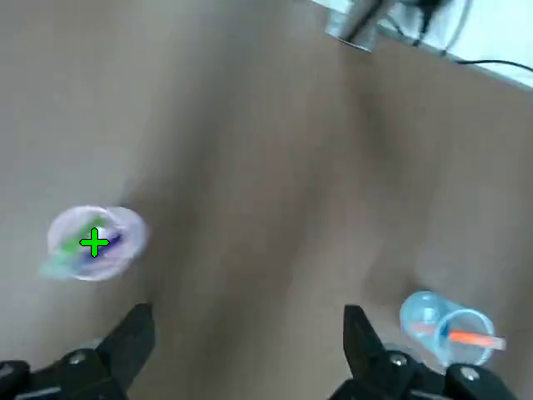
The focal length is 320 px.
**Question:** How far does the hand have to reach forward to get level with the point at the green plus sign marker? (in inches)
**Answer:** 10.2 in

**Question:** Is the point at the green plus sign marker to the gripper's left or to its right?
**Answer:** left

